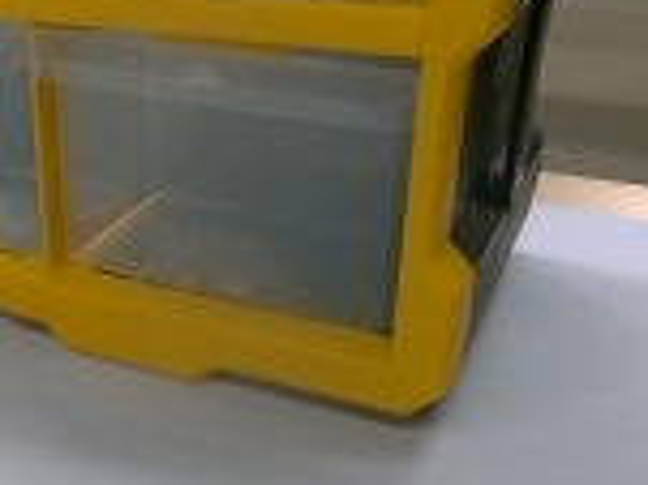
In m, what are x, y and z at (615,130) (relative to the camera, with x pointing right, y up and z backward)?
(0.344, 0.132, -1.227)

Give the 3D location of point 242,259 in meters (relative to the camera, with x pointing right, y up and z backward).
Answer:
(-0.026, -0.005, -0.286)

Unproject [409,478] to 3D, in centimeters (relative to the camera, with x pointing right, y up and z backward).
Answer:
(2.2, -6.4, -25.4)

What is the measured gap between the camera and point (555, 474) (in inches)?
10.27

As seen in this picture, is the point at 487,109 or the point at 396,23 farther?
the point at 487,109

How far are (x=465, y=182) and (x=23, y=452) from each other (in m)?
0.144

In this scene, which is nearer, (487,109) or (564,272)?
(487,109)

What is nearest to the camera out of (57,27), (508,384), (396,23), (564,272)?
(396,23)

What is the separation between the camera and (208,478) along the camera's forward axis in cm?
24.7

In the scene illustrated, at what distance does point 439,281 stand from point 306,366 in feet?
0.154

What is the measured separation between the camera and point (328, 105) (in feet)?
0.801

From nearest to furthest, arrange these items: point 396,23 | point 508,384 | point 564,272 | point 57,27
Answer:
1. point 396,23
2. point 57,27
3. point 508,384
4. point 564,272

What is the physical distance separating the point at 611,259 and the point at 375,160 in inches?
6.31

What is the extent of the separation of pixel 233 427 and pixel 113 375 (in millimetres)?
46

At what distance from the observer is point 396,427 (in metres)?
0.276

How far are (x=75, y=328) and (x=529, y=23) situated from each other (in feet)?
0.552

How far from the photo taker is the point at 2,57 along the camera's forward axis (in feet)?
0.892

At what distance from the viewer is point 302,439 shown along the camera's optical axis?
0.266 metres

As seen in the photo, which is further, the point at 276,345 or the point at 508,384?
the point at 508,384

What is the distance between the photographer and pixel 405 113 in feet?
0.789

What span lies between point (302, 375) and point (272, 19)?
10.1 cm

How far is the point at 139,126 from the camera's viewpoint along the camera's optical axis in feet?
0.920

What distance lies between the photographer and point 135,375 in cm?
28.9
